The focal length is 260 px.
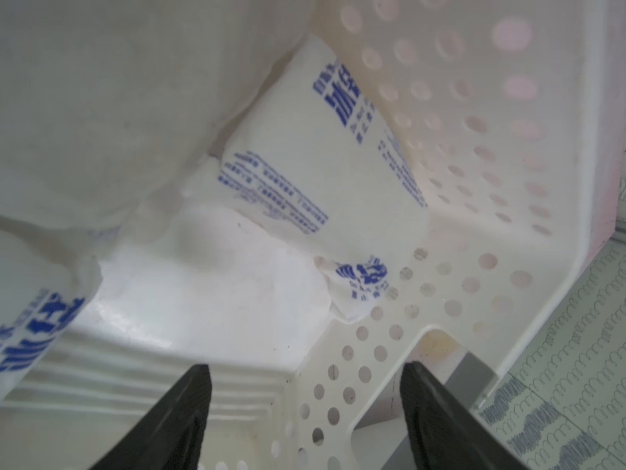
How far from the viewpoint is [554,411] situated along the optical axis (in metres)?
0.51

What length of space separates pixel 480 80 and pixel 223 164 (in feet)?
0.27

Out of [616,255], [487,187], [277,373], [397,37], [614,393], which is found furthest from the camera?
[616,255]

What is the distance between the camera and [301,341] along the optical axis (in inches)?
6.89

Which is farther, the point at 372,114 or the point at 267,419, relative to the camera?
the point at 267,419

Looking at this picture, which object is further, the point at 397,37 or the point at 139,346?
the point at 139,346

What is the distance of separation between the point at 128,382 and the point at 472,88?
17.4 cm

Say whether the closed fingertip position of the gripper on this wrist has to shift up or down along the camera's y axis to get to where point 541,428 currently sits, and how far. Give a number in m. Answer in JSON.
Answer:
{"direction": "down", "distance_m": 0.291}

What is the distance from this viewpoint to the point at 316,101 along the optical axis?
82mm

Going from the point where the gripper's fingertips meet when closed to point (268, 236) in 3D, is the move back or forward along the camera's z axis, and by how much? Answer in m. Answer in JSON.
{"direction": "forward", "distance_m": 0.034}

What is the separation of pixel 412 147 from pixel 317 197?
0.06 metres

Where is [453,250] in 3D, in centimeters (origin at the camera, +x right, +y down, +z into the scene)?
(7.7, 0.8, 14.7)

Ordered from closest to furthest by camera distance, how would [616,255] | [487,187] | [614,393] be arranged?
[487,187] < [614,393] < [616,255]

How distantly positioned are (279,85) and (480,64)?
5.8 cm

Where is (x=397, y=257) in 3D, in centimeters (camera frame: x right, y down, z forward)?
(4.0, 1.0, 12.6)

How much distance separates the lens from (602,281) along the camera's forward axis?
21.18 inches

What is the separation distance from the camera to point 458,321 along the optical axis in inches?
5.31

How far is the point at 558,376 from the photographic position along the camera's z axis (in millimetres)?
526

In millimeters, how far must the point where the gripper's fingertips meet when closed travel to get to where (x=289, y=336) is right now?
73

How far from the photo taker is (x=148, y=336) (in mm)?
118

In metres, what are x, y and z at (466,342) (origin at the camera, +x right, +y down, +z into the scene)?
(0.073, 0.048, 0.129)

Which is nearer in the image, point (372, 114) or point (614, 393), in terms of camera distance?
point (372, 114)

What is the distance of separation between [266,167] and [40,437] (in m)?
0.14

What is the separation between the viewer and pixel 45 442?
0.11 meters

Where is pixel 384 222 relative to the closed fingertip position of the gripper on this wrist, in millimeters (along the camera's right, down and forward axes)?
(34, -54, 20)

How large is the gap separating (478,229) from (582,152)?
61 millimetres

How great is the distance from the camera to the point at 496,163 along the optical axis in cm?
9.7
